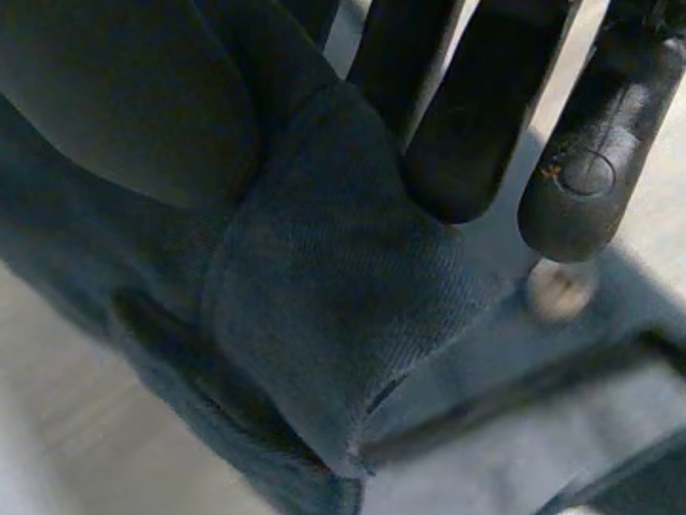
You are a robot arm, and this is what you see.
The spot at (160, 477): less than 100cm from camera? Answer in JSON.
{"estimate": true}

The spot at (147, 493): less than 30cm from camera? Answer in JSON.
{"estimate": false}

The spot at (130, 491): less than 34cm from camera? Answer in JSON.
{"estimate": false}

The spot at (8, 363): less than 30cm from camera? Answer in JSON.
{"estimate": false}

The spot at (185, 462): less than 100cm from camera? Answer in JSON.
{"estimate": true}

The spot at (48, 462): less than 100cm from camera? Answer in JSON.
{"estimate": true}

